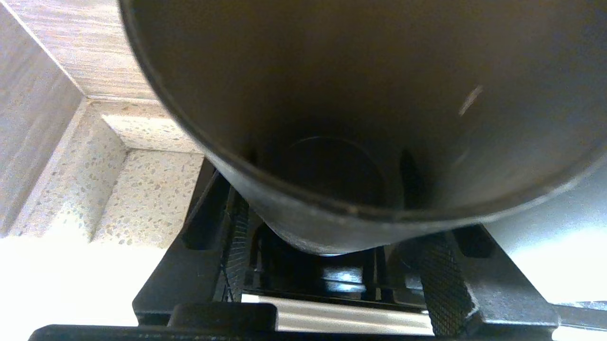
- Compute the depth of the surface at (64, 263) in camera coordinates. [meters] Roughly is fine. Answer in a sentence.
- The range from the camera to the surface at (64, 263) is 0.19 m.
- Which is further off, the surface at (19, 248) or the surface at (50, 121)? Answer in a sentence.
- Checking the surface at (19, 248) against the surface at (50, 121), the farther from the camera turns out to be the surface at (50, 121).
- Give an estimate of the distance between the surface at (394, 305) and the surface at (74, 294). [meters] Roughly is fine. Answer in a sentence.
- The segment joining the surface at (394, 305) and the surface at (74, 294) has a length of 0.20 m.
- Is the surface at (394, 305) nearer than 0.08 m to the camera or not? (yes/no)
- no
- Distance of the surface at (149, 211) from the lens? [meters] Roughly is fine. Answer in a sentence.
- In this image, the depth of the surface at (149, 211) is roughly 0.22 m.
